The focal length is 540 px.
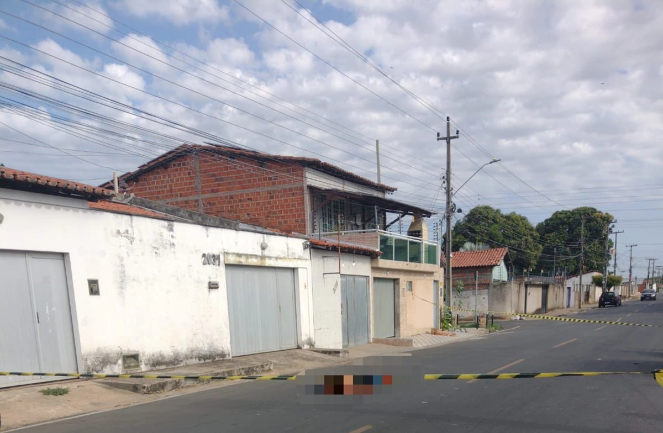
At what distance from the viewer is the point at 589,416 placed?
24.9 feet

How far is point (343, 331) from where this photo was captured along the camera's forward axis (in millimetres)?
19609

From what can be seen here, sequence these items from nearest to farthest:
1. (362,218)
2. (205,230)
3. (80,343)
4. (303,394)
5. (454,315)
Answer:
(303,394) → (80,343) → (205,230) → (362,218) → (454,315)

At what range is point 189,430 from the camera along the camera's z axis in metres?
7.09

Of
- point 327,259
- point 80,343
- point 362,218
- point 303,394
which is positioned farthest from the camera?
point 362,218

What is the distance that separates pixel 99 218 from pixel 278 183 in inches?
455

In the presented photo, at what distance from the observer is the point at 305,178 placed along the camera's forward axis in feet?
72.3

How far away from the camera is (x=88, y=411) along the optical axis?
8750mm

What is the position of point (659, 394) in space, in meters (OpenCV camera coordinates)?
(5.62, 3.05, 9.21)

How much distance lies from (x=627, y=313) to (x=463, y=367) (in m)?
32.6

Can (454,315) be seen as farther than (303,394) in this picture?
Yes

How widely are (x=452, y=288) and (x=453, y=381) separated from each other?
34.0 metres

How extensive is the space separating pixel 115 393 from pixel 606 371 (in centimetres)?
1031

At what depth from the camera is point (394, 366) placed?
28.1ft

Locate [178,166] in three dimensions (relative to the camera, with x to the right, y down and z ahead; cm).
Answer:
(-687, -225, 2419)

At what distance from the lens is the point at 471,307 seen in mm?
42344

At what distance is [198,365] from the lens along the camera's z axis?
13109 millimetres

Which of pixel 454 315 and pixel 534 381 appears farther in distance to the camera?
pixel 454 315

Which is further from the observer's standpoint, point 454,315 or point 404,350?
point 454,315

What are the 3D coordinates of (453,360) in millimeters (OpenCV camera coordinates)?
(3360, 3952, 14773)

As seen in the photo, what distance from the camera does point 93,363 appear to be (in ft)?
35.7

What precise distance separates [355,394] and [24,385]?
608cm

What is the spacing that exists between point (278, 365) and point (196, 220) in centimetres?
440
